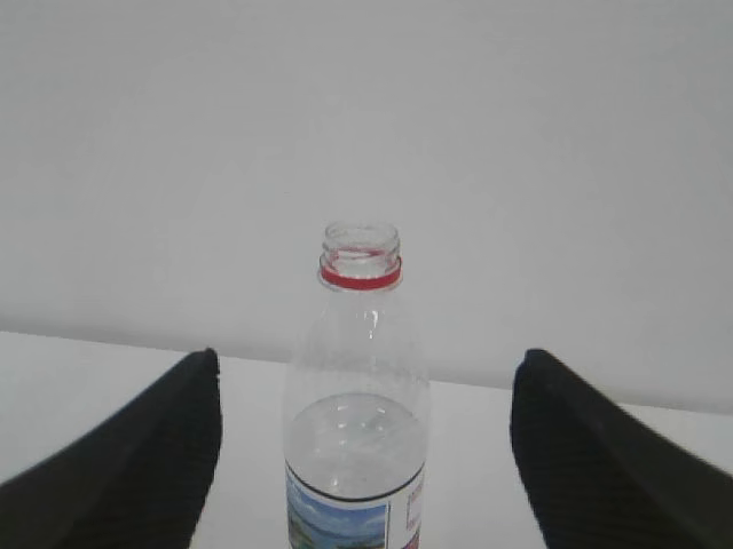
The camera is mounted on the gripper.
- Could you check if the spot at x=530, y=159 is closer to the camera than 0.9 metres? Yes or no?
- yes
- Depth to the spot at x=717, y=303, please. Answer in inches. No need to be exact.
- approx. 18 inches
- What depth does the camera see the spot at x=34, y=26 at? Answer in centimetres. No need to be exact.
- approx. 45 centimetres
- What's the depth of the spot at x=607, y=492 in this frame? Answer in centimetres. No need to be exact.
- approx. 8 centimetres
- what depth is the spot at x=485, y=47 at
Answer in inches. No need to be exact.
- approx. 16 inches
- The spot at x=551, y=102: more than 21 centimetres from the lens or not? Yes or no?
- yes
